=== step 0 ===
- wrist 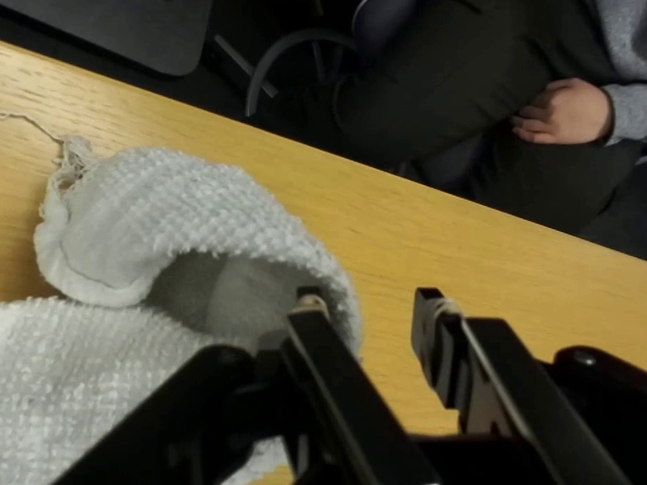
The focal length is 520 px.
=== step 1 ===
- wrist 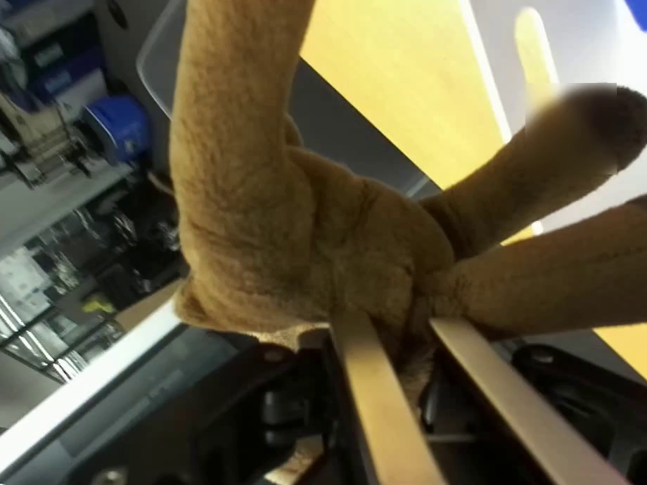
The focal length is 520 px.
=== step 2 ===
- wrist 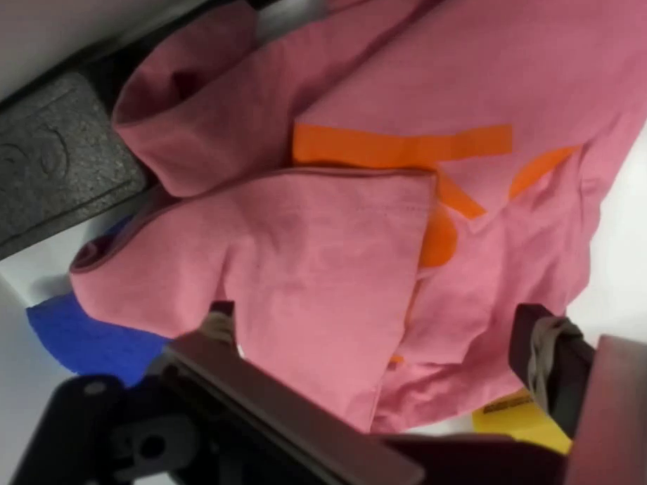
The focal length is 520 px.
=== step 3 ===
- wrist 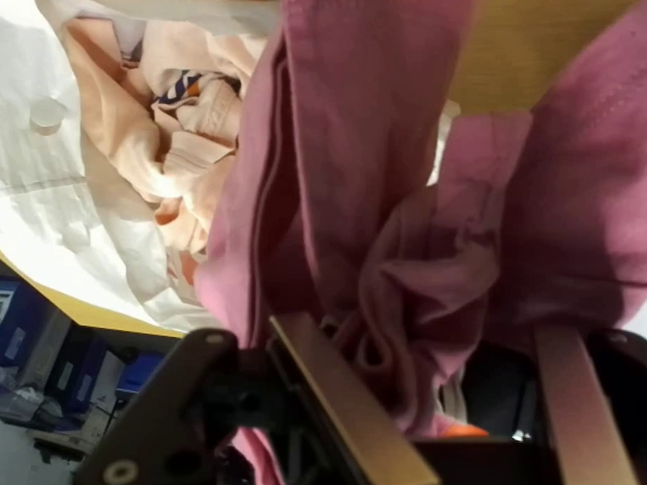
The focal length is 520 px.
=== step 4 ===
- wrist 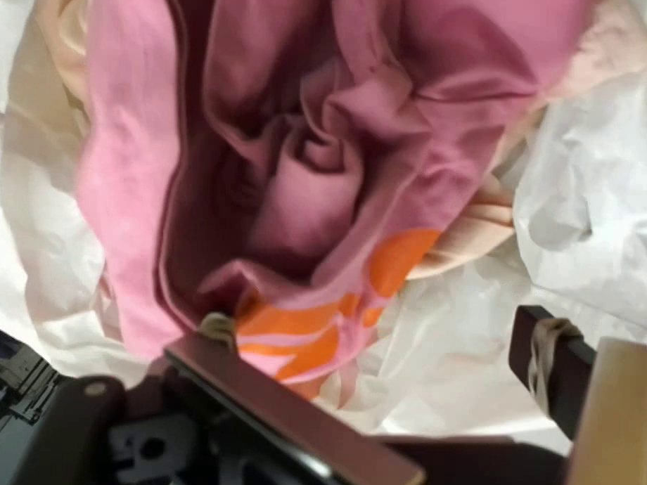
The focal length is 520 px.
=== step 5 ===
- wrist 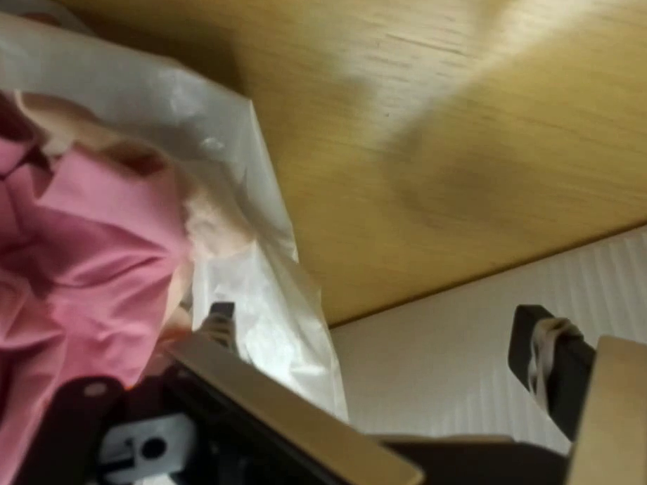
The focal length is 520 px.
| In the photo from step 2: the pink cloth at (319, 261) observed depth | 0.216 m |
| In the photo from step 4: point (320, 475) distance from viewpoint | 0.076 m |
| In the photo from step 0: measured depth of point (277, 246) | 0.159 m |
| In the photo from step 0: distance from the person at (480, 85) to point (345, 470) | 0.625 m |
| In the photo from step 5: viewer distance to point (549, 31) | 0.168 m |
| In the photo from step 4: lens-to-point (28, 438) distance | 4.855 m |
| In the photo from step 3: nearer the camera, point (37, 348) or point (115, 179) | Point (115, 179) |
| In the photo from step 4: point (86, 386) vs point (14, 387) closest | Point (86, 386) |
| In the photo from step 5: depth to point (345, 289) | 0.299 m |
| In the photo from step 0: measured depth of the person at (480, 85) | 0.637 m |
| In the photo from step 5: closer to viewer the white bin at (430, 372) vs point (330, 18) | Point (330, 18) |
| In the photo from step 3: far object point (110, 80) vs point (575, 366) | Point (110, 80) |
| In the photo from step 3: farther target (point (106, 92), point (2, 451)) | Point (2, 451) |
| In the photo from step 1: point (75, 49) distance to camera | 3.883 m |
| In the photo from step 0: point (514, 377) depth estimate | 0.114 m |
